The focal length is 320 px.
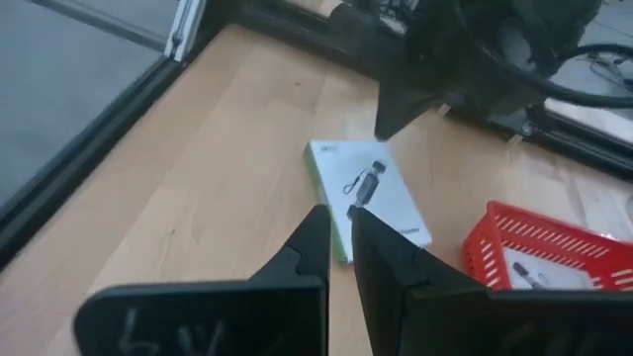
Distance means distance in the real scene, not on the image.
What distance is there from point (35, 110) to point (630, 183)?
1.71m

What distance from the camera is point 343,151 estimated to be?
30.6 centimetres

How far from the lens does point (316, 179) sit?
0.29 meters

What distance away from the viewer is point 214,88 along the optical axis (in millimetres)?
328

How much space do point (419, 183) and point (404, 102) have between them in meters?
0.10

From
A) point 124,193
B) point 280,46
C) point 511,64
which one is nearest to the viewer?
point 511,64

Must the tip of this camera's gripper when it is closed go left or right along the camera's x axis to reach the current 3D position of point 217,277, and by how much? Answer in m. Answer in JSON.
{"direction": "left", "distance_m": 0.078}

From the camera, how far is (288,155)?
0.30 meters

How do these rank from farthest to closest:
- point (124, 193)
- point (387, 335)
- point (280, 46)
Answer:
point (280, 46) > point (124, 193) > point (387, 335)

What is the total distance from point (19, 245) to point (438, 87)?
0.31 m

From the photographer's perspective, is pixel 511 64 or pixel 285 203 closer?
pixel 511 64

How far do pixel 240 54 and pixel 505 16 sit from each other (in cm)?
27.3

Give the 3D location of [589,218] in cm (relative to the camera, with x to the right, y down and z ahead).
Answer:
(32.8, 4.9, 37.9)

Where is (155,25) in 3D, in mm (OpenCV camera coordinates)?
(-851, -810, 1700)

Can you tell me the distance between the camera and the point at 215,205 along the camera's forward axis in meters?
0.25

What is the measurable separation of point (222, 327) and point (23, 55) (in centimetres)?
186.5

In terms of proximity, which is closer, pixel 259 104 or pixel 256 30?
pixel 259 104

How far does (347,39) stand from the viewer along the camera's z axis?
0.691 ft

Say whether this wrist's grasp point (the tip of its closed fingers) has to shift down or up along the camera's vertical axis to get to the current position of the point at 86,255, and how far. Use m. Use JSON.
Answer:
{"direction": "down", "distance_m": 0.032}

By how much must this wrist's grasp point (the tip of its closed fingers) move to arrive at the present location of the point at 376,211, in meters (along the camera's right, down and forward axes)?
(0.042, 0.011, 0.166)

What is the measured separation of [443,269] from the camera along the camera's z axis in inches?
2.66

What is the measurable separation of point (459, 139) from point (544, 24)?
0.706 ft

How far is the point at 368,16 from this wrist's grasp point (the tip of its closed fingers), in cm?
15.5

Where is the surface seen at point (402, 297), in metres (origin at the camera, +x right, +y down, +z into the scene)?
(0.017, 0.024, 0.063)

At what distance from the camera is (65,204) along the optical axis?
221 millimetres

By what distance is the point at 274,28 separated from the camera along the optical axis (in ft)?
1.32

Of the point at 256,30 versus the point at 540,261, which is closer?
the point at 540,261
